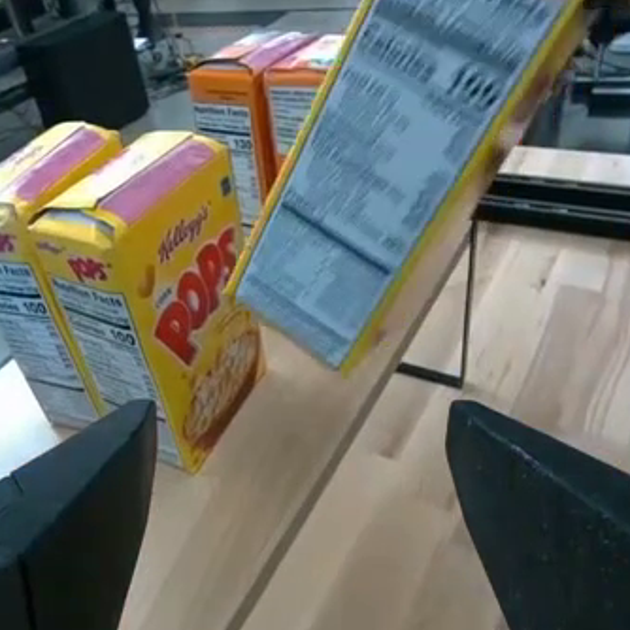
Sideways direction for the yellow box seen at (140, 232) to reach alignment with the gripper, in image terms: right.
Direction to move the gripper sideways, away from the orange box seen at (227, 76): right.
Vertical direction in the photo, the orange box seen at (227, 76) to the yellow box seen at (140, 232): down.
